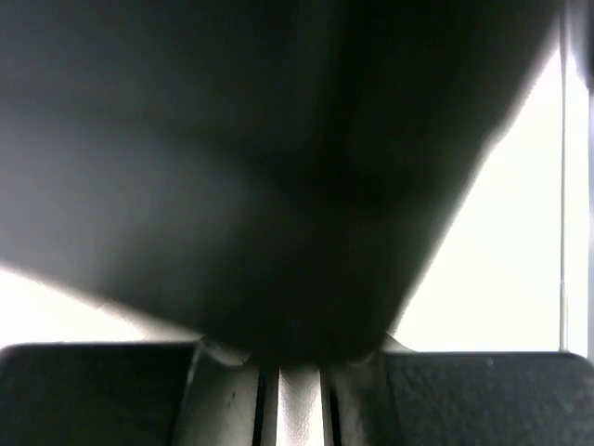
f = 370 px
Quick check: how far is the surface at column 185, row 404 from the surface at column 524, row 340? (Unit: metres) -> 0.191
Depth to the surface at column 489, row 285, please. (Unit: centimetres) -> 17.7
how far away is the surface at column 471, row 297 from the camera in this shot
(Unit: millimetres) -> 175
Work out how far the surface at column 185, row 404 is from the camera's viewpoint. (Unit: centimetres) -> 3.3
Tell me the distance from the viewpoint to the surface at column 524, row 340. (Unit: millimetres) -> 177
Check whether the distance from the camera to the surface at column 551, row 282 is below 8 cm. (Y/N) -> N.
